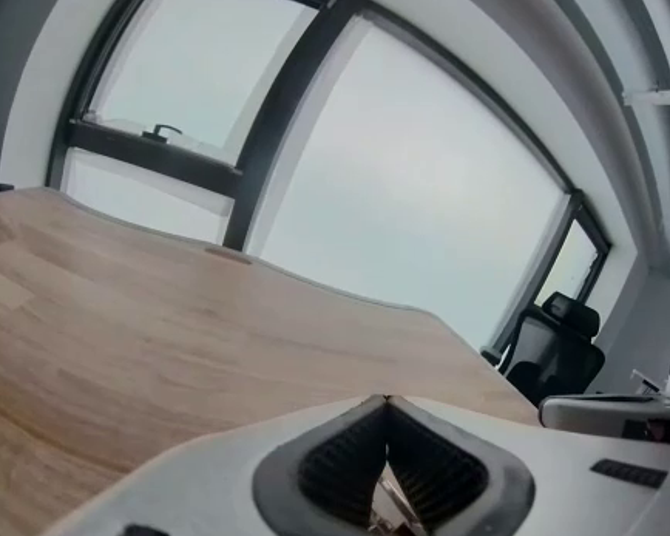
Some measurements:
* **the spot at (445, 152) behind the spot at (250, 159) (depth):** 0.15 metres
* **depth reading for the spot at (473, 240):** 1.07 metres
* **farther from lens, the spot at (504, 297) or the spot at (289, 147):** the spot at (504, 297)
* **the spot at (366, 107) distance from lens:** 0.83 metres
